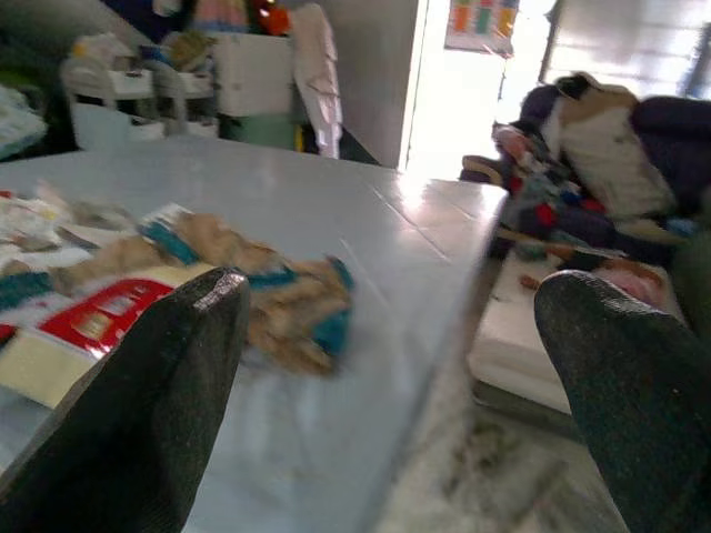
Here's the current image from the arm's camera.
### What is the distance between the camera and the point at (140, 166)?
~84.3 centimetres

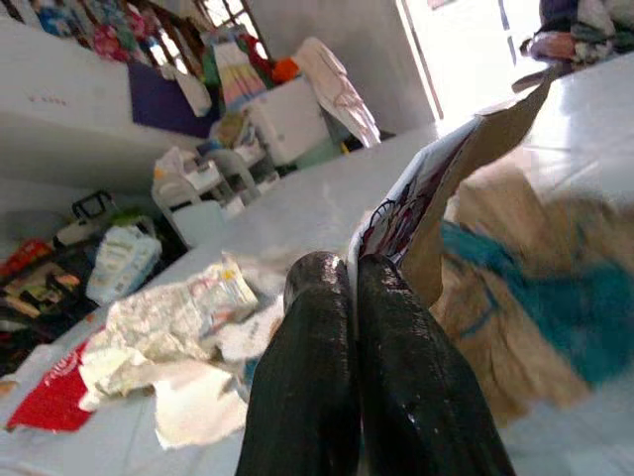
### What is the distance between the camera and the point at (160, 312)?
~37.9 centimetres

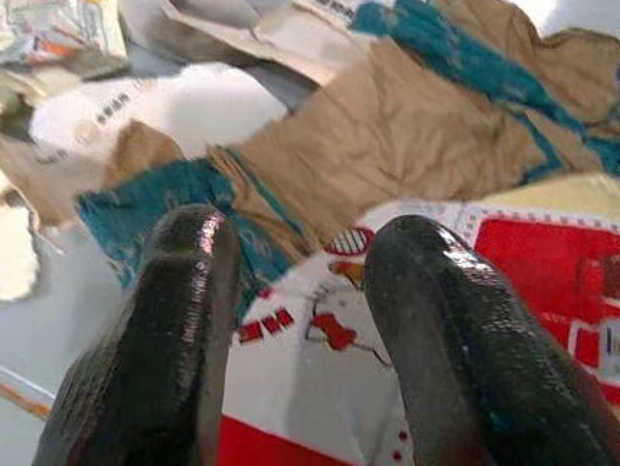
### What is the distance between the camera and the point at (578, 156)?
~18.5 centimetres

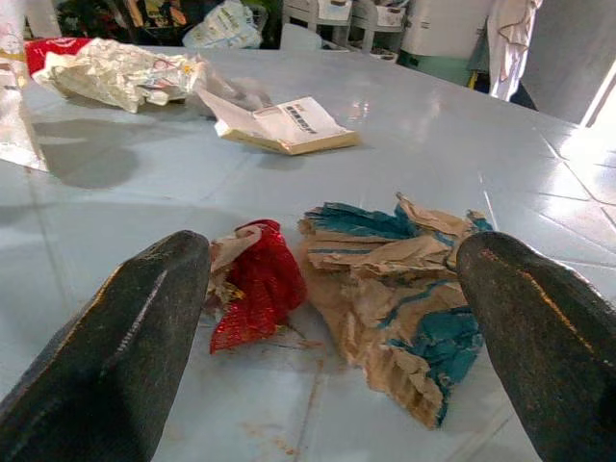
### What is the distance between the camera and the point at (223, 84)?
~50.7 centimetres

